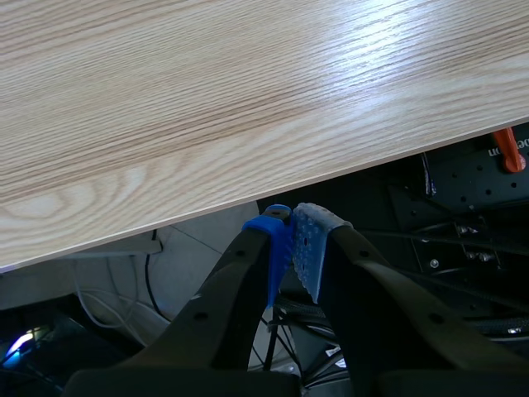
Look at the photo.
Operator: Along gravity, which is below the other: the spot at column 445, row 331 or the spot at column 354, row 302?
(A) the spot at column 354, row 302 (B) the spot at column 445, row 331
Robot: (A)
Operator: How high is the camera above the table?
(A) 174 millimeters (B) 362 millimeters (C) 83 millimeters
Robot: (A)
